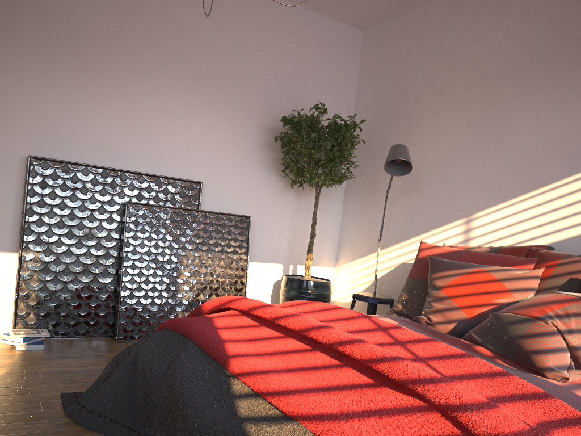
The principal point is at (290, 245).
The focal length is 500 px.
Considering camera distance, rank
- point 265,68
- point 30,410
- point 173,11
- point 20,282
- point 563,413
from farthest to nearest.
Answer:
point 265,68 > point 173,11 > point 20,282 > point 30,410 > point 563,413

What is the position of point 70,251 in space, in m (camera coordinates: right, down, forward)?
(-1.55, 0.04, 3.54)

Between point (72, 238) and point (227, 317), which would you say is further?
point (72, 238)

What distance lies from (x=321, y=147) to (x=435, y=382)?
9.90ft

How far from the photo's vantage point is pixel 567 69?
3.09 meters

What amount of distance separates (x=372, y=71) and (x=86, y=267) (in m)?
3.04

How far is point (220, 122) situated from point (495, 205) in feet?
7.33

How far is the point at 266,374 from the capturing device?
1.56 metres

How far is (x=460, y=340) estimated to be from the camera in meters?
2.30

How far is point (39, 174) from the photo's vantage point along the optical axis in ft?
11.2

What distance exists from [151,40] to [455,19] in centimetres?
233

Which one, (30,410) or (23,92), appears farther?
(23,92)

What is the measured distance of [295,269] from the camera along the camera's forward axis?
468 cm

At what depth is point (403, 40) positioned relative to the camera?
14.3 feet

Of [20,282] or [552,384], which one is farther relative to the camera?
[20,282]

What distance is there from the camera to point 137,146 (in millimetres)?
3828

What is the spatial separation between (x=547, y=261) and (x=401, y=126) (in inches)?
75.9

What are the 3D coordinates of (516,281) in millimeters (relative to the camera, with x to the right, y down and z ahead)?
(1178, 186, 2618)

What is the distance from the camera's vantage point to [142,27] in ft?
12.4

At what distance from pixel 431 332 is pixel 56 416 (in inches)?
69.9

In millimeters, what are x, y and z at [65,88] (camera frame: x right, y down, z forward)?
(-1583, -1103, 3535)

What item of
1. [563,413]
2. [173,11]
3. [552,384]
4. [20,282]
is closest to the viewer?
[563,413]

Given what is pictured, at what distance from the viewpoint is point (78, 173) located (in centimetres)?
355
